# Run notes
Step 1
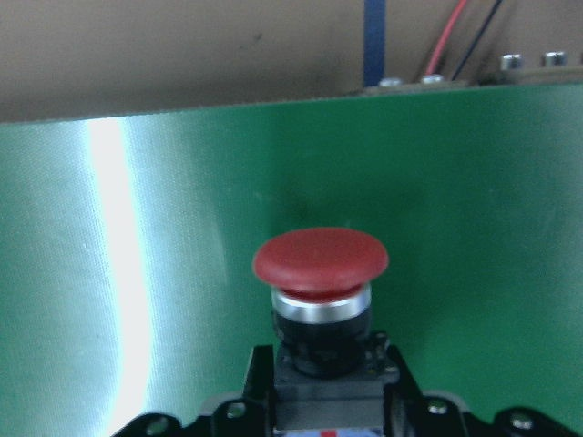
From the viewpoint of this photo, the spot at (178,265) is 6.4 inches away.
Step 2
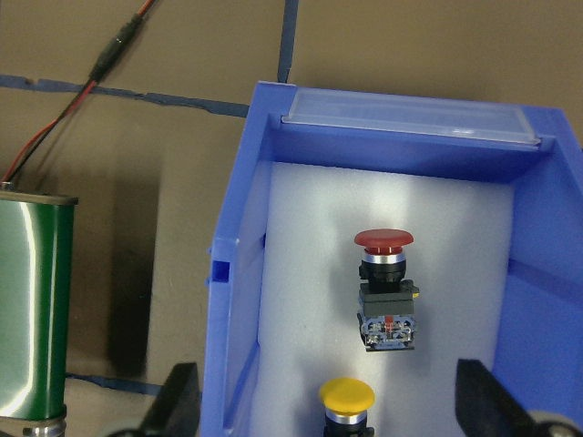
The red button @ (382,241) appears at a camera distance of 10.7 inches.
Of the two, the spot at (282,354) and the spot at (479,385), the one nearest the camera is the spot at (479,385).
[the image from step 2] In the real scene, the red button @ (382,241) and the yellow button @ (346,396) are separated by 4.4 inches, point to point.
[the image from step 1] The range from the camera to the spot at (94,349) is 6.9 inches.
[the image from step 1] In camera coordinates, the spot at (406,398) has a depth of 4.7 inches.
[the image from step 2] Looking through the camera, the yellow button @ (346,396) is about 11.5 inches away.
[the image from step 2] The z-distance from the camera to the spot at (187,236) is 13.6 inches.
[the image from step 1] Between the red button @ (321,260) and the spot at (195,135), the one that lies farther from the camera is the spot at (195,135).
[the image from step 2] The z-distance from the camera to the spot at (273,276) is 12.3 inches.
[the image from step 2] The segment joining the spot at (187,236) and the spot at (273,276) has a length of 3.3 inches.
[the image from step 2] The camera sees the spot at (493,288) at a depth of 11.9 inches.
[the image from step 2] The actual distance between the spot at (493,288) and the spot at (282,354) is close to 6.3 inches.
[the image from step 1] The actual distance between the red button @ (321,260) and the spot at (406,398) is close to 1.8 inches.
